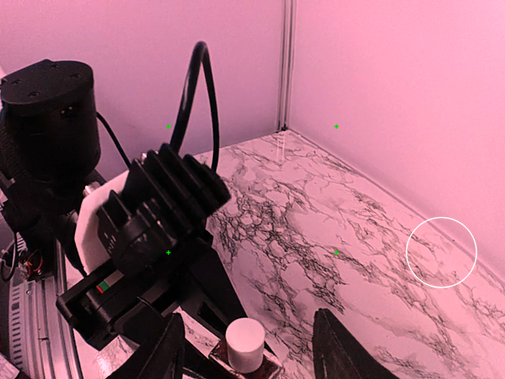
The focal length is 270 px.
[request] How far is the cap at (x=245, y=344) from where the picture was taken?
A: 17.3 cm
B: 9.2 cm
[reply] B
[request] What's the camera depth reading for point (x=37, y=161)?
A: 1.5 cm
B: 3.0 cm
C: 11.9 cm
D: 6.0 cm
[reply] C
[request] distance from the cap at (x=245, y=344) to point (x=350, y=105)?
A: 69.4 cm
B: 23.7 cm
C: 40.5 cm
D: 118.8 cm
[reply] A
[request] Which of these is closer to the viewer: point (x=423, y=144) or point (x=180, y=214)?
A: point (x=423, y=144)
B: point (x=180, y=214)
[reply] B
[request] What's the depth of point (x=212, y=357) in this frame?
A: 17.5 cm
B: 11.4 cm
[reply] B
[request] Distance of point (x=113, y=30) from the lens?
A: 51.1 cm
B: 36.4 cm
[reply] A
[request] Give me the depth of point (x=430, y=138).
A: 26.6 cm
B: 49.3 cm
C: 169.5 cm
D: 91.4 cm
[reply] B
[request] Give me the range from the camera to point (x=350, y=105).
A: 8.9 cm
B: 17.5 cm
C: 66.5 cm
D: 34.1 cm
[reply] C
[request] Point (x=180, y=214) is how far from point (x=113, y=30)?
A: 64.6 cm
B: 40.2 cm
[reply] A
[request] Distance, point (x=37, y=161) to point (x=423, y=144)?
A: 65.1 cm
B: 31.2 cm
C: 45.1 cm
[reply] A
